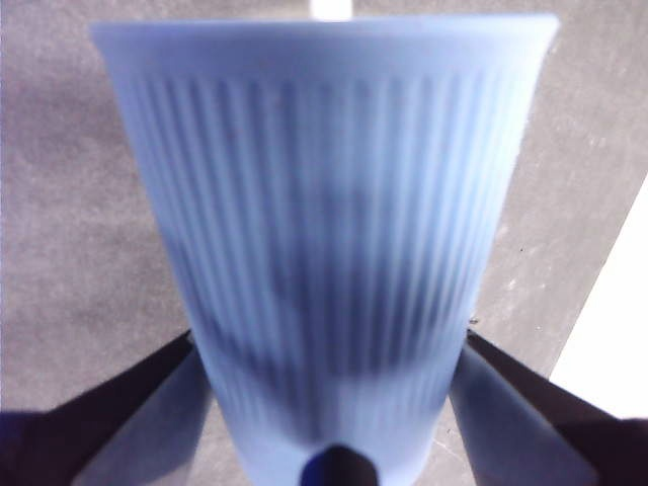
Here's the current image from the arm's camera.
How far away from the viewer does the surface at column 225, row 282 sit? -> That's 7.0 cm.
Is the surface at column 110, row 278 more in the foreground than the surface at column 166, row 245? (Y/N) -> N
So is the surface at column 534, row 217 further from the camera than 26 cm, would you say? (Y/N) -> Y
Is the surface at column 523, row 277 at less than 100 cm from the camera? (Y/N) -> Y
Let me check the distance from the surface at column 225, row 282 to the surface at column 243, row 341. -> That's roughly 1.2 cm.
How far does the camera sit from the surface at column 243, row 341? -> Somewhere near 7.6 cm.
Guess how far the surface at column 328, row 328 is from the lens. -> The depth is 7.1 cm.
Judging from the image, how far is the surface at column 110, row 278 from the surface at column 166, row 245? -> About 11.8 cm, straight-line.
